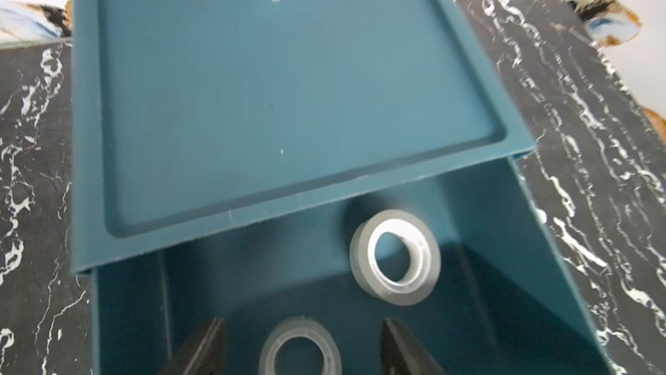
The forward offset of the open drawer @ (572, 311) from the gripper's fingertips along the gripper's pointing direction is 0.018 m.
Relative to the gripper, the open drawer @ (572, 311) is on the right.
